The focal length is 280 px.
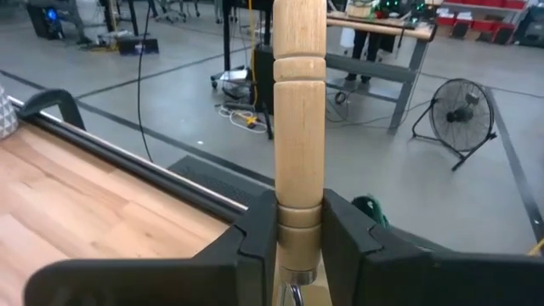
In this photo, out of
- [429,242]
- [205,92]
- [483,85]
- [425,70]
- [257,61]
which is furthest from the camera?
[425,70]

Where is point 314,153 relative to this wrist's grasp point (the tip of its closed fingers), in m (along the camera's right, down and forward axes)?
(0.004, -0.019, -0.019)

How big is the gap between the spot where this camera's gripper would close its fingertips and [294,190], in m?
0.02

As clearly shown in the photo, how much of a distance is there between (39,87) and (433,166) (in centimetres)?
379.8

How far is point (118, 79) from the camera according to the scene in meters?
3.14

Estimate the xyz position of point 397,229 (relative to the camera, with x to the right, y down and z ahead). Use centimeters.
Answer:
(69.9, 40.5, 149.8)

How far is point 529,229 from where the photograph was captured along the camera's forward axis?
1.55m

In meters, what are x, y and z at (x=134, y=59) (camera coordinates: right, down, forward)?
(-1.887, -1.341, 3.815)

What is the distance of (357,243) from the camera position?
0.215 ft

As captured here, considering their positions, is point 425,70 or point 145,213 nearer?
point 145,213

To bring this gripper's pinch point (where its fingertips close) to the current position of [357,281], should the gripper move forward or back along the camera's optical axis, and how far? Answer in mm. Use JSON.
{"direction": "back", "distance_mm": 43}

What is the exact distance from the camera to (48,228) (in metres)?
0.33

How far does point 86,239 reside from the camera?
1.043ft

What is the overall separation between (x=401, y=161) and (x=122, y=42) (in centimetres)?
399.5

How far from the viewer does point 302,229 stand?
9.4 cm

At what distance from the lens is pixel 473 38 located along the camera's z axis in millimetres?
5509

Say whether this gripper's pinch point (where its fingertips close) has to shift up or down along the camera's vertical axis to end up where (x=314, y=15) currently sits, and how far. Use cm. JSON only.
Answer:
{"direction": "up", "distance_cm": 6.0}

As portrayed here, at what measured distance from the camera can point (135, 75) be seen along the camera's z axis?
3.31m

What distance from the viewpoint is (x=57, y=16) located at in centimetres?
431.9

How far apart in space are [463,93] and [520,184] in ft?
2.43

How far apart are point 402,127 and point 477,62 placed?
128.44 inches

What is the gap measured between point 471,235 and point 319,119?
6.025 ft

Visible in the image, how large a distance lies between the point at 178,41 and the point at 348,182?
4.22m

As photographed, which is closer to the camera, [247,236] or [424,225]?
[247,236]

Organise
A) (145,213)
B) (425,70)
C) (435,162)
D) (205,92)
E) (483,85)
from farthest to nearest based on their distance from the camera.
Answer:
(425,70) > (483,85) > (205,92) > (435,162) > (145,213)

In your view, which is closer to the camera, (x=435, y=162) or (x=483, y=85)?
(x=435, y=162)

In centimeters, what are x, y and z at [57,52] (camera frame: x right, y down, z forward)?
(-301.3, -145.9, 386.0)
